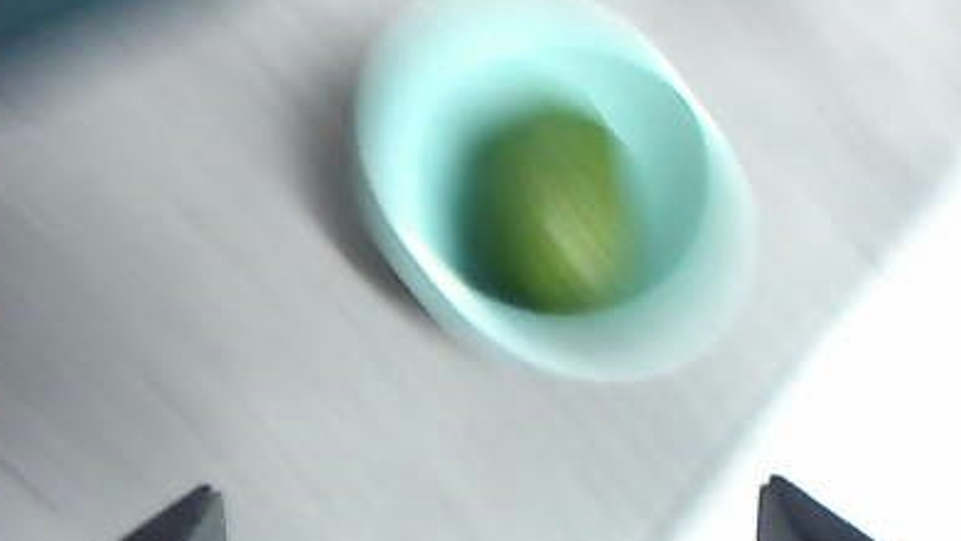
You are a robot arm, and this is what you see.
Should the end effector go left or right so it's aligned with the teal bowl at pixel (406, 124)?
Should be left.

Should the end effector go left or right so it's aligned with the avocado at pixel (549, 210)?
Should be right.

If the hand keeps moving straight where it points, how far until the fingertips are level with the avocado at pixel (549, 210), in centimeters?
22.0 centimeters along the approach axis.

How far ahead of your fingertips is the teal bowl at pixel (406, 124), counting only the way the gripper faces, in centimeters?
Looks like 25.0 centimeters.

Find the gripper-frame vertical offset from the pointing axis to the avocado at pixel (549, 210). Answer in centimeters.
The gripper should go 3.9 centimeters down.

